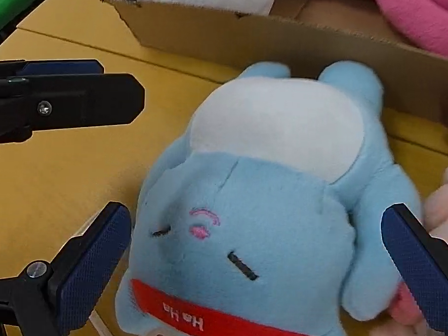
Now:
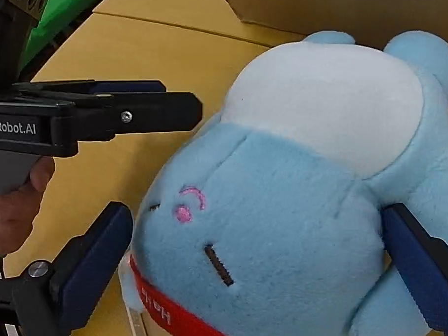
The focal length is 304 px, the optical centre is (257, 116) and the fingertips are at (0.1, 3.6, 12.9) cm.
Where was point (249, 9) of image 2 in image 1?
[145, 35]
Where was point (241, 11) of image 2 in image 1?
[139, 36]
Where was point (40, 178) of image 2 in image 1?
out of view
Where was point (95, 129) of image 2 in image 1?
[3, 126]
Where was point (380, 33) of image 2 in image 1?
[243, 56]
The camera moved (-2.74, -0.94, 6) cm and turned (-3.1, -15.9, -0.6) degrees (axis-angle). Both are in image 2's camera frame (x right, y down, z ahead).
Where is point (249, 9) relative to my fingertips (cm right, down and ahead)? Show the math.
Match in image 1: (145, 35)
Lens distortion: too large to triangulate
Depth ≈ 28.0 cm
Right of the camera ≈ -0.8 cm
Down from the camera ≈ -10.3 cm
Offset = (right, down, depth) - fingertips = (-0.8, -10.3, 28.0) - (0.1, 3.6, 12.9) = (-0.9, -13.9, 15.1) cm
Between the fingers? no
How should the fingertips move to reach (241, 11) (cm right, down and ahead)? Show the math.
Match in image 1: (139, 36)
Lens distortion: too large to triangulate
Depth ≈ 29.2 cm
Right of the camera ≈ -1.6 cm
Down from the camera ≈ -10.5 cm
Offset = (right, down, depth) - fingertips = (-1.6, -10.5, 29.2) - (0.1, 3.6, 12.9) = (-1.7, -14.1, 16.3) cm
Between the fingers? no
